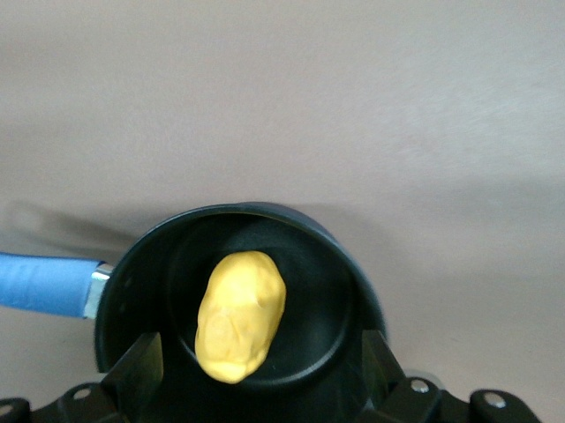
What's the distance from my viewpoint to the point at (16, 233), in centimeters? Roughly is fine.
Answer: 29
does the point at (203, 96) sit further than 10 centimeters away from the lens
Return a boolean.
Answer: true
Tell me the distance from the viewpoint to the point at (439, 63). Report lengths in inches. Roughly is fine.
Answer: 10
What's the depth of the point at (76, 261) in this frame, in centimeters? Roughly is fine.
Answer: 20
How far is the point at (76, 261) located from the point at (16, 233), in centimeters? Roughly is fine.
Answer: 13
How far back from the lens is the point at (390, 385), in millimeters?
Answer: 111
